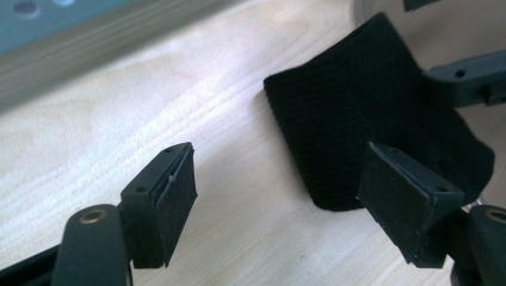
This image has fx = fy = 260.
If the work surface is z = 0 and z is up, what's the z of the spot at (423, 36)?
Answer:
0.000 m
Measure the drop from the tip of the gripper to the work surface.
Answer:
0.033 m
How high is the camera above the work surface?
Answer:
0.141 m
